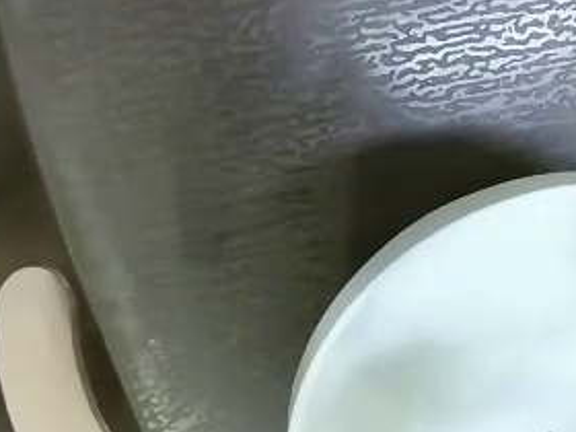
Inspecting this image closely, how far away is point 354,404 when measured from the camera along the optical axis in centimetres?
17.2

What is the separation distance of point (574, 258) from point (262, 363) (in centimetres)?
8.5

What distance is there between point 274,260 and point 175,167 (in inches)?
1.32

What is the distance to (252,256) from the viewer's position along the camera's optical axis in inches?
7.34

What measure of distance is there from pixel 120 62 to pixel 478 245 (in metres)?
0.095

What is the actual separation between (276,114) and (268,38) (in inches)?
0.71

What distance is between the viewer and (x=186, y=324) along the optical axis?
19.1 cm

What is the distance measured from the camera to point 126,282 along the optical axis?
0.188m

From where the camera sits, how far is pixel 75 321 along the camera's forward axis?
19.0cm

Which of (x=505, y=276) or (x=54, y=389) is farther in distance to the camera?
(x=54, y=389)

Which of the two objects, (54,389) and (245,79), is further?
(54,389)

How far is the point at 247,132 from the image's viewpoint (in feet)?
0.582

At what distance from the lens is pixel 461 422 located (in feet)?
0.594

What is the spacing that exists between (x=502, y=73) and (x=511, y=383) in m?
0.079

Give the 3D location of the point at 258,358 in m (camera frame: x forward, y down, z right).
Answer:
(0.194, 0.037, -0.008)

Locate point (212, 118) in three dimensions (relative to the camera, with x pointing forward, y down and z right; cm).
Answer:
(17.6, -2.3, -1.8)

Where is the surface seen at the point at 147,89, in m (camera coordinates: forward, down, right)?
(0.174, -0.030, -0.034)

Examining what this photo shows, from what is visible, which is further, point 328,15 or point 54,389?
point 54,389

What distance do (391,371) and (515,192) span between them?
55mm

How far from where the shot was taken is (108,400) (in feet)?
0.646

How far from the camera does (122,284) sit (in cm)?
18.8
